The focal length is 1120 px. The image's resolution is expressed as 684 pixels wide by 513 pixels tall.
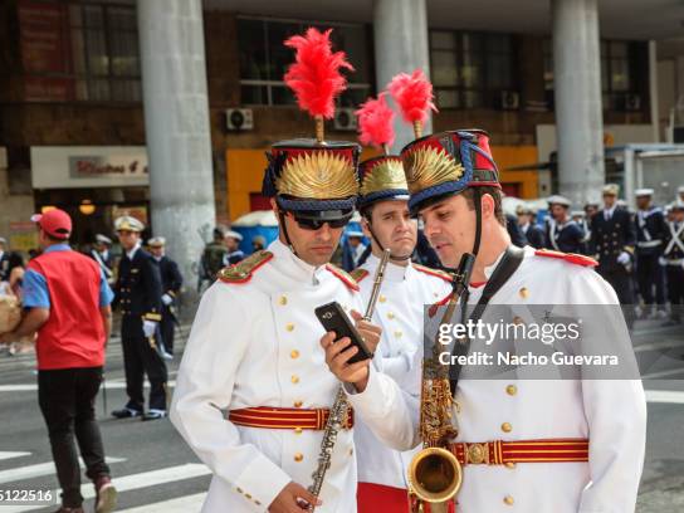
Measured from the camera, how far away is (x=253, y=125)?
32937 mm

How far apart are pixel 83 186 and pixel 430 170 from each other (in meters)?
26.8

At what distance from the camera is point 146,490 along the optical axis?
8.38 m

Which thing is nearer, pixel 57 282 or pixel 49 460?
pixel 57 282

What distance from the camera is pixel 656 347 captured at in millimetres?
15125

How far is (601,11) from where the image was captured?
123 ft

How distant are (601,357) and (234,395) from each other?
143 cm

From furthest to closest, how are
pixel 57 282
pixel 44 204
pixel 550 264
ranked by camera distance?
pixel 44 204
pixel 57 282
pixel 550 264

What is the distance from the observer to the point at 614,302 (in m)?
3.32

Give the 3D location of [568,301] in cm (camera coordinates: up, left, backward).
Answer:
(-13, -68, -334)

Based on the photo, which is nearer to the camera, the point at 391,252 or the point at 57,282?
the point at 391,252

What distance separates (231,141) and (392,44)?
6.88 m

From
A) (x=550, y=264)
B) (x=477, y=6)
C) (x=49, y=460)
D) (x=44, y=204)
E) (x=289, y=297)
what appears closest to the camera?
(x=550, y=264)

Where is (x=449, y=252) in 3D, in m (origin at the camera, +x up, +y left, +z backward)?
(0.01, -0.34, -3.52)

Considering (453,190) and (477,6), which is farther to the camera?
(477,6)

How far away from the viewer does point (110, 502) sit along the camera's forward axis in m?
7.70

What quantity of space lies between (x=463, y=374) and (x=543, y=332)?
28cm

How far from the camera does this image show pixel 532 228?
75.4ft

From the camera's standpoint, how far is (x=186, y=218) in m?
24.3

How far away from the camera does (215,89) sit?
32.3 meters

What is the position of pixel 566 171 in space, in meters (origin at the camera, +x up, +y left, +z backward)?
(2.42, -6.39, -31.87)

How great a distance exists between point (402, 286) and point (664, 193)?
2522 centimetres

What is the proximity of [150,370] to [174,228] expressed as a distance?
12.7 meters
